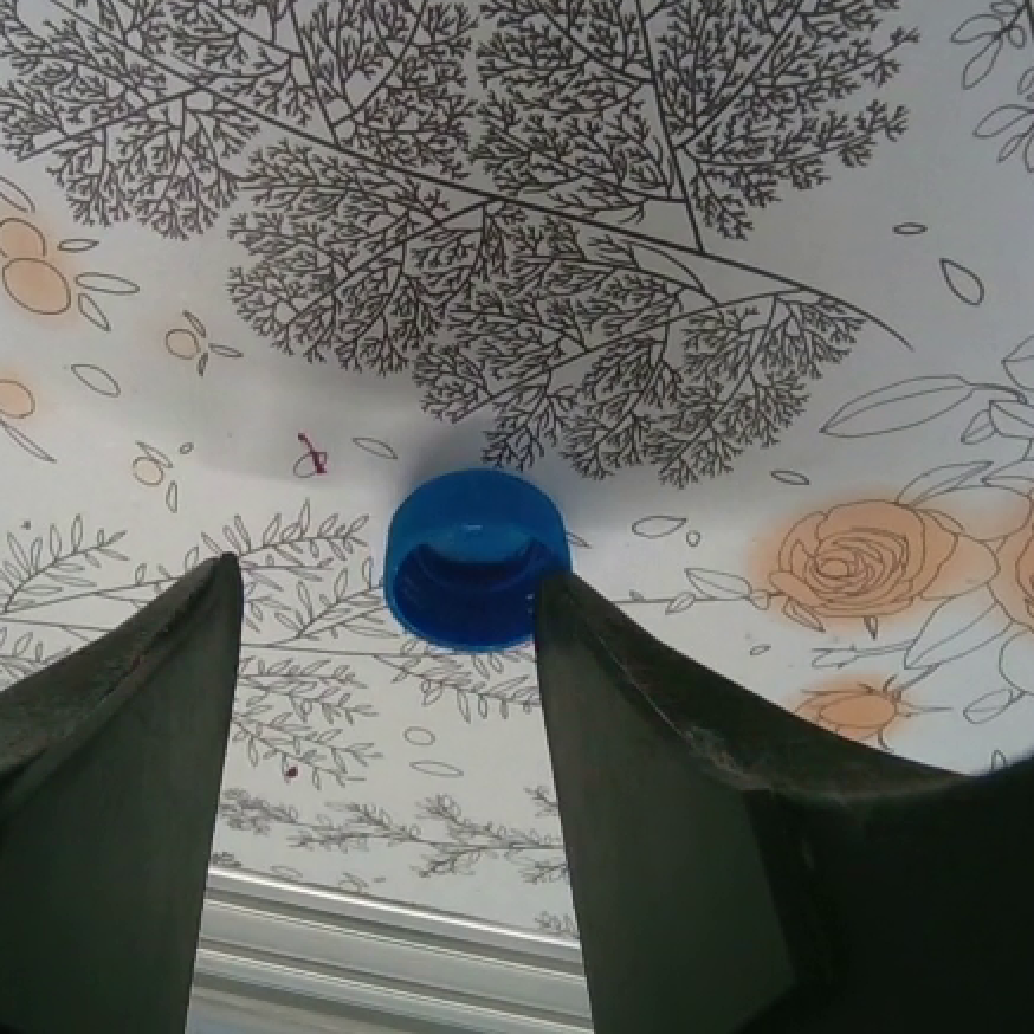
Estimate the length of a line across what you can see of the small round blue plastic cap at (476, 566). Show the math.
Actual size ≈ 3.2 cm
Edge pixels: (476, 469), (476, 649)
Size in pixels = 649 - 469 = 180 px
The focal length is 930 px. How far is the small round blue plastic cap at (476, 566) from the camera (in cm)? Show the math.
Distance = focal length · actual size / size in pixels = 930 · 3.2 / 180 = 16.5 cm
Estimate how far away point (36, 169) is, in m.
0.14
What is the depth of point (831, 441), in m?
0.14
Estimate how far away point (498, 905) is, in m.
0.23
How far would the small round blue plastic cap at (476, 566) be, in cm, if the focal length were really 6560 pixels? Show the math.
Distance = focal length · actual size / size in pixels = 6560 · 3.2 / 180 = 116.6 cm
